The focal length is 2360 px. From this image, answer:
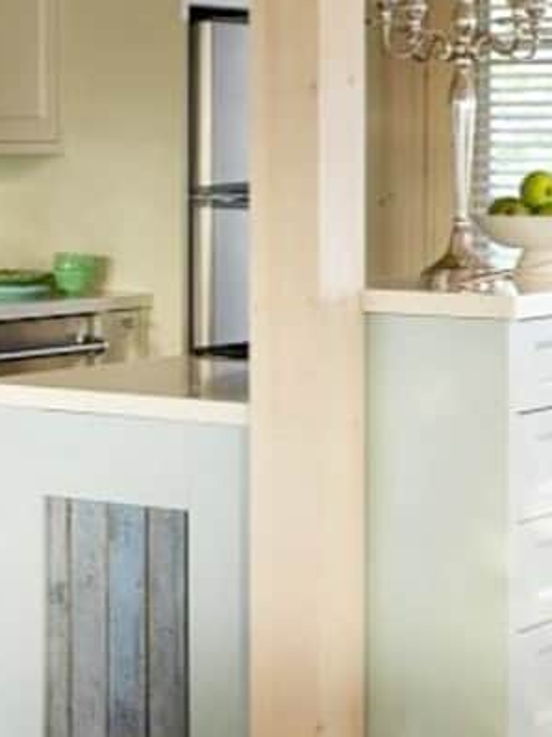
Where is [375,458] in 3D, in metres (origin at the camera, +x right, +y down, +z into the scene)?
(0.16, 0.15, 3.86)

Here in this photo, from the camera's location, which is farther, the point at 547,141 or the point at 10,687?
the point at 547,141

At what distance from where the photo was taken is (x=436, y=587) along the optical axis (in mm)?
3815

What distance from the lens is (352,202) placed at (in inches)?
150

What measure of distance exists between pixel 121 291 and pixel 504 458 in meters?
3.25

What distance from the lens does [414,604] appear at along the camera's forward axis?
12.6ft

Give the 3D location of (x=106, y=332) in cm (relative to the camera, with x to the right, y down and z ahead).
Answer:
(-48, -10, 668)

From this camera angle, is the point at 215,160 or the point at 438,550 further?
the point at 215,160

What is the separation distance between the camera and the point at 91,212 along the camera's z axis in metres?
6.94

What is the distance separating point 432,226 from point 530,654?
151 inches

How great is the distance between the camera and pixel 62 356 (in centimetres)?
651

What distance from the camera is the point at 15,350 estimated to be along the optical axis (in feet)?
20.7

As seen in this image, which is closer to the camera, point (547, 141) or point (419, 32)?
point (419, 32)

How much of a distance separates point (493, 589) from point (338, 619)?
25cm

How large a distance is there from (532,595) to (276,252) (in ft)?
2.25

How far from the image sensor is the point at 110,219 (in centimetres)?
690

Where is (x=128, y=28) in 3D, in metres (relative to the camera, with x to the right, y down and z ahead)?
(-0.43, -0.98, 6.78)

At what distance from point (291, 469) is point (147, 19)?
3.22 m

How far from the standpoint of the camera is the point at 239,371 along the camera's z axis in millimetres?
4302

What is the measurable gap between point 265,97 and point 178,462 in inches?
24.4

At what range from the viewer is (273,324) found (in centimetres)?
378
